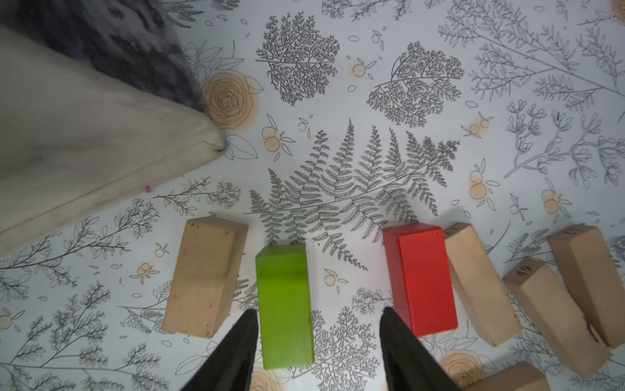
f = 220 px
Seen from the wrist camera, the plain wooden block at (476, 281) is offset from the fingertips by 11 cm right.
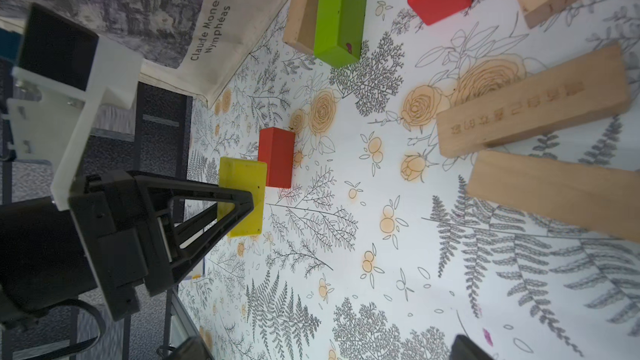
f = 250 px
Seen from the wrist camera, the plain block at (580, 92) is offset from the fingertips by 11 cm right.
